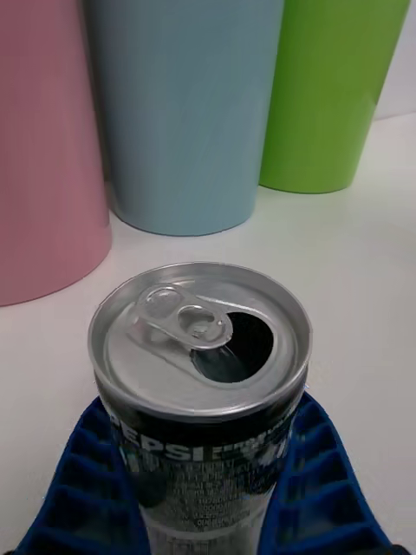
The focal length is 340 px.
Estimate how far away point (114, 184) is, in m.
0.31
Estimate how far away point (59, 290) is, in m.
0.25
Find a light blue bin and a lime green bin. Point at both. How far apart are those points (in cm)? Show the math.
Light blue bin: at (185, 110), depth ≈ 24.2 cm
Lime green bin: at (329, 75), depth ≈ 31.1 cm
Gap across the image ≈ 14.4 cm
Depth gap = 31.1 − 24.2 = 6.9 cm
Distance = √(gap across the image² + depth gap²) = √(14.4² + 6.9²) = 16.0 cm
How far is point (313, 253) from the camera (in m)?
0.29
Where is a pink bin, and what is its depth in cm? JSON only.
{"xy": [54, 214], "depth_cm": 21.8}
